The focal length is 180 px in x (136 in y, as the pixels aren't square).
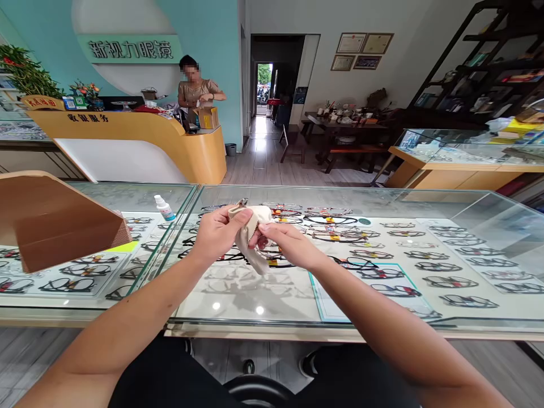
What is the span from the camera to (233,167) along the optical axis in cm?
278.0

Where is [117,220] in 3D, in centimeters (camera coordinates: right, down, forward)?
(-41.5, 6.0, 42.5)

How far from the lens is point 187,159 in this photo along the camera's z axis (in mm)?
1808

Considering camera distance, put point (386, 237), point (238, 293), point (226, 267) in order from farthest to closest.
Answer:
point (386, 237), point (226, 267), point (238, 293)

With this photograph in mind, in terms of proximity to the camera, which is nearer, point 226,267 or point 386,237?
point 226,267

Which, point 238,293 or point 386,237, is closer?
point 238,293

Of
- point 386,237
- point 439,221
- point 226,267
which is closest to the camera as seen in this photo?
point 226,267

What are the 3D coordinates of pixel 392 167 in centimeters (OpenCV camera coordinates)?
(159.2, -65.7, 258.7)

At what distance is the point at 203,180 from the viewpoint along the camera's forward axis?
2.106 m

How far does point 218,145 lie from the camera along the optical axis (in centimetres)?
189.9

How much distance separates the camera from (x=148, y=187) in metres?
0.953

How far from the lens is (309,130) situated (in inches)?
151.37

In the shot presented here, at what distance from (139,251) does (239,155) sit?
2948 mm

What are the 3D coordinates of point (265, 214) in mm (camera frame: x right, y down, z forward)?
(-12, 22, 288)

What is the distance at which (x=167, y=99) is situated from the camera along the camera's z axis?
8.034 feet

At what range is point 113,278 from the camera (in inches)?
19.67

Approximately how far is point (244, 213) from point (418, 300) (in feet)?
2.168

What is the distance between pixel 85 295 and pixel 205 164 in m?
1.819

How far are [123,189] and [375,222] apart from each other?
1.346 meters

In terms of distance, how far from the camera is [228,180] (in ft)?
7.644

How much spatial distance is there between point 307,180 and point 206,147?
4.647 ft

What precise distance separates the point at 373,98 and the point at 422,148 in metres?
2.873
